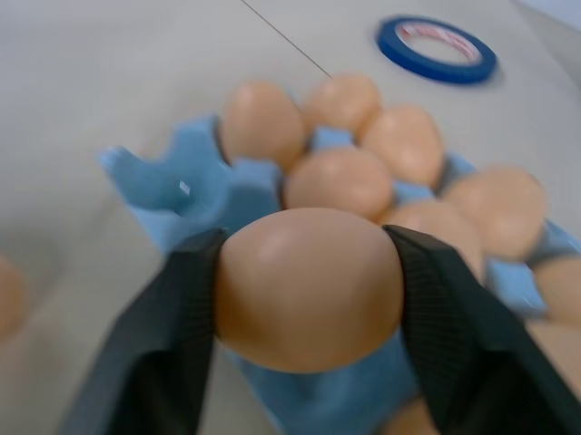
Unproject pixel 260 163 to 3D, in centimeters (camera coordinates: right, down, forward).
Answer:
(-1.0, -2.3, 15.3)

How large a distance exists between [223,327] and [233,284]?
0.011 m

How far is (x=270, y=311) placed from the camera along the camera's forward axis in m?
0.077

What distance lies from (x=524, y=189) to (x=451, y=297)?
109mm

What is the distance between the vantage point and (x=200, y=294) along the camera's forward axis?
2.77 inches

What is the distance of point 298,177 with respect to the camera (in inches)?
5.63

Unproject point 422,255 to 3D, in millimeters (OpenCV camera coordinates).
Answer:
(29, 8, 76)

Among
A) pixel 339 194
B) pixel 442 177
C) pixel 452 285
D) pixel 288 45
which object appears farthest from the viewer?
pixel 288 45

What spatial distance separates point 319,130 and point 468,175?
0.237 ft

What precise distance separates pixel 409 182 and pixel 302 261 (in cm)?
10.0

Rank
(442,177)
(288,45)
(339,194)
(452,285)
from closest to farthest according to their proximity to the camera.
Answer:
(452,285), (339,194), (442,177), (288,45)

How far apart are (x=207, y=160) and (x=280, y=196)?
0.042 metres

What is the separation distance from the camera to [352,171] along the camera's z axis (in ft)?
0.445

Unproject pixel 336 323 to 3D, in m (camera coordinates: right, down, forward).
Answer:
(0.011, 0.023, 0.078)

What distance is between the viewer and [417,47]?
344 mm

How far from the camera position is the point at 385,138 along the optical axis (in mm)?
166

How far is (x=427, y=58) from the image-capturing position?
1.037 feet

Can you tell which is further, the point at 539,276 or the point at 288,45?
the point at 288,45

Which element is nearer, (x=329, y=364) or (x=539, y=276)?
(x=329, y=364)

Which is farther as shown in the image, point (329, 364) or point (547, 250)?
point (547, 250)

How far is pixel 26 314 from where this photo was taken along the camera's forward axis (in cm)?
13.6

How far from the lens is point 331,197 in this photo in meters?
0.134

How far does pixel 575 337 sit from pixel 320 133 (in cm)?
12.7
